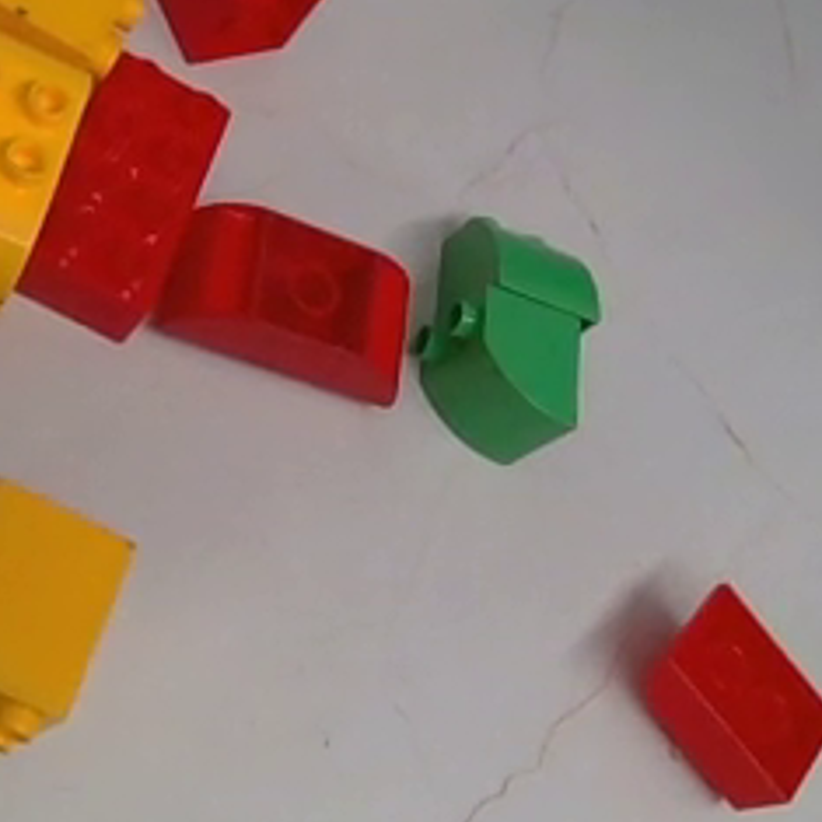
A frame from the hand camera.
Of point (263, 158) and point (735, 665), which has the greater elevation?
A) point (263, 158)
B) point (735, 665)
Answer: B)
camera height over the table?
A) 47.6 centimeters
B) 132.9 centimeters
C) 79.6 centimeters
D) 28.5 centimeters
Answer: D)
